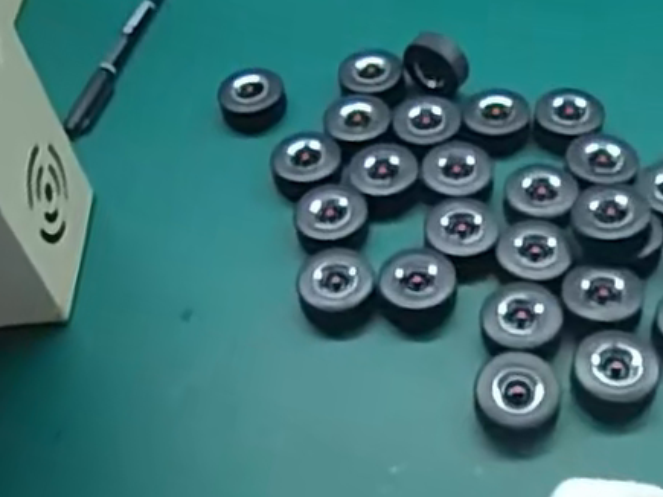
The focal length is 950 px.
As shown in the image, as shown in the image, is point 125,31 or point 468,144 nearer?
point 468,144

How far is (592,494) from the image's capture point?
0.992 ft

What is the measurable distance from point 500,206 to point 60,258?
0.714 ft

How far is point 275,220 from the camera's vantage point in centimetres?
50.9

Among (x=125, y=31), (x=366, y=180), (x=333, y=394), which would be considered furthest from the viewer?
(x=125, y=31)

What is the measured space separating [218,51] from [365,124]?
12.6 cm

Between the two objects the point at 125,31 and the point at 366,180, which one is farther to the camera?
the point at 125,31

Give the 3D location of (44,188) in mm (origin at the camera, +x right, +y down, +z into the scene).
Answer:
(-134, -29, 459)

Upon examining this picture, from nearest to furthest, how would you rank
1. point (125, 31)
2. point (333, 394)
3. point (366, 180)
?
point (333, 394) < point (366, 180) < point (125, 31)

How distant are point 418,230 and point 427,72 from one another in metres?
0.111

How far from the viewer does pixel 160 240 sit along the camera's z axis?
0.507 m

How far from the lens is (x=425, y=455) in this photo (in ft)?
1.373

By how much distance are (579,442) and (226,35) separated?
0.334m

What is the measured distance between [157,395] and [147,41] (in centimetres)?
25.0

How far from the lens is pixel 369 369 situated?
1.481 ft

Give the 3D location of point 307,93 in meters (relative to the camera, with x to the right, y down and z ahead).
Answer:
(-0.014, -0.092, 0.564)

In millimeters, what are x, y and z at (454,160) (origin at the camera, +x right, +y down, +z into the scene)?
(65, -46, 491)

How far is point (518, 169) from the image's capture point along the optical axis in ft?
1.603

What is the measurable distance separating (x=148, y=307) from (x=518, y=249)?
18.5 cm

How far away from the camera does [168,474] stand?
426mm

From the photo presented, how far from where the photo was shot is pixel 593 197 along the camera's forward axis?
0.454m

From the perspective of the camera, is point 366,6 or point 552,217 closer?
point 552,217

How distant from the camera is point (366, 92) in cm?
53.7
